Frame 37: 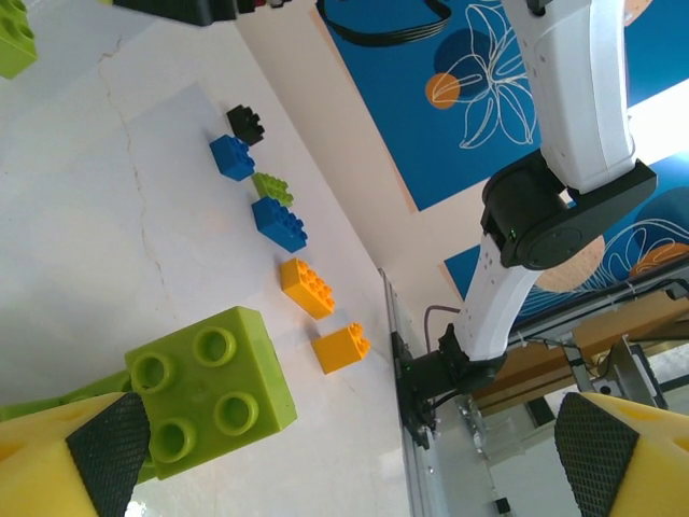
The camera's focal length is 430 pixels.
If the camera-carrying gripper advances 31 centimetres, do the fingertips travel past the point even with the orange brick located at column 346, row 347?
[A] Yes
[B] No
[A] Yes
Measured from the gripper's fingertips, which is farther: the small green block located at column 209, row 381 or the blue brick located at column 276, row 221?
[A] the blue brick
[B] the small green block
[A] the blue brick
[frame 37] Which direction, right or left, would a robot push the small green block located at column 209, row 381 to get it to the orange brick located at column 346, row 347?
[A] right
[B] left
[A] right
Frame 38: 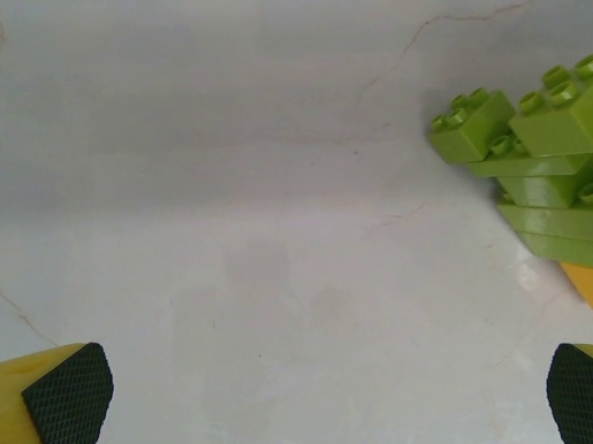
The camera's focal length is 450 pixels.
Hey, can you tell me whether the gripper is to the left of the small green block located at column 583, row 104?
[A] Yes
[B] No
[A] Yes
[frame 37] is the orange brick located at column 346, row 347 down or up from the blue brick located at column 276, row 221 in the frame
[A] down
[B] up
[A] down
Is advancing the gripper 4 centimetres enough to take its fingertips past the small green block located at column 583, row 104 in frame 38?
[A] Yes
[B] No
[B] No
